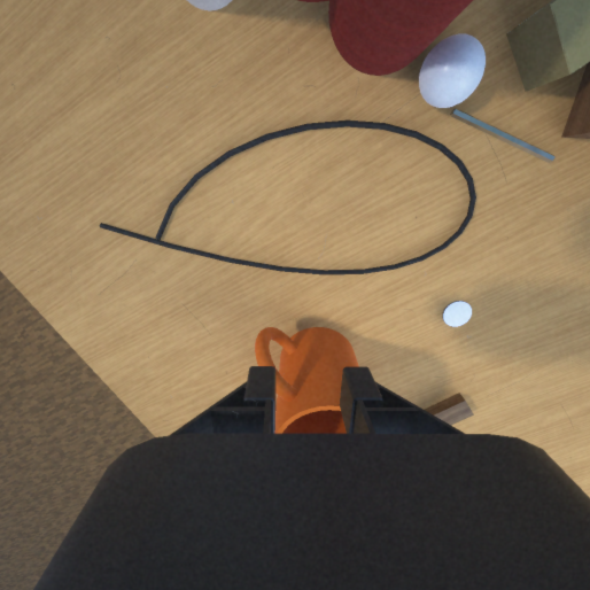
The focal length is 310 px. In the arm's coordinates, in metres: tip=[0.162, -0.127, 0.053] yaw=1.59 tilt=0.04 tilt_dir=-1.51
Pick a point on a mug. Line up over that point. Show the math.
Mug: at (309, 378)
Where the gripper would land: (300, 272)
Offset right in the image ≈ 0.006 m
Offset up in the image ≈ -0.052 m
Image right, in the arm's axes = (cos(yaw), sin(yaw)) = (cos(1.59), sin(1.59)) = (-0.019, 1.000)
Image up, in the arm's axes = (-sin(yaw), cos(yaw)) = (-1.000, -0.019)
Move = offset right * image right + offset up * image up = 0.006 * (-0.019, 1.000) + (-0.052) * (-1.000, -0.019) = (0.052, 0.007) m
New position = tip + move = (0.162, -0.127) + (0.052, 0.007) = (0.214, -0.120) m
Distance to move = sqrt(0.052^2 + 0.007^2) = 0.052 m
Lined up to begin with (within 0.02 m)? 0.052 >= 0.02, so no
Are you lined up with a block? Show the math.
Block: at (451, 409)
Where the gripper would land: (300, 272)
Offset right in the image ≈ 0.145 m
Offset up in the image ≈ -0.127 m
Image right, in the arm's axes = (cos(yaw), sin(yaw)) = (cos(1.59), sin(1.59)) = (-0.019, 1.000)
Image up, in the arm's axes = (-sin(yaw), cos(yaw)) = (-1.000, -0.019)
Move = offset right * image right + offset up * image up = 0.145 * (-0.019, 1.000) + (-0.127) * (-1.000, -0.019) = (0.124, 0.147) m
New position = tip + move = (0.162, -0.127) + (0.124, 0.147) = (0.286, 0.020) m
Distance to move = sqrt(0.124^2 + 0.147^2) = 0.192 m
Lined up (within 0.02 m)? 0.192 >= 0.02, so no
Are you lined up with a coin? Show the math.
Coin: at (457, 313)
Where the gripper would land: (300, 272)
Offset right in the image ≈ 0.134 m
Offset up in the image ≈ -0.034 m
Image right, in the arm's axes = (cos(yaw), sin(yaw)) = (cos(1.59), sin(1.59)) = (-0.019, 1.000)
Image up, in the arm's axes = (-sin(yaw), cos(yaw)) = (-1.000, -0.019)
Move = offset right * image right + offset up * image up = 0.134 * (-0.019, 1.000) + (-0.034) * (-1.000, -0.019) = (0.031, 0.135) m
New position = tip + move = (0.162, -0.127) + (0.031, 0.135) = (0.193, 0.008) m
Distance to move = sqrt(0.031^2 + 0.135^2) = 0.139 m
Lined up (within 0.02 m)? 0.139 >= 0.02, so no
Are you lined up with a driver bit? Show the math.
Driver bit: at (502, 136)
Where the gripper would land: (300, 272)
Offset right in the image ≈ 0.134 m
Offset up in the image ≈ 0.098 m
Image right, in the arm's axes = (cos(yaw), sin(yaw)) = (cos(1.59), sin(1.59)) = (-0.019, 1.000)
Image up, in the arm's axes = (-sin(yaw), cos(yaw)) = (-1.000, -0.019)
Move = offset right * image right + offset up * image up = 0.134 * (-0.019, 1.000) + 0.098 * (-1.000, -0.019) = (-0.101, 0.132) m
New position = tip + move = (0.162, -0.127) + (-0.101, 0.132) = (0.061, 0.005) m
Distance to move = sqrt((-0.101)^2 + 0.132^2) = 0.166 m
Lined up (within 0.02 m)? 0.166 >= 0.02, so no
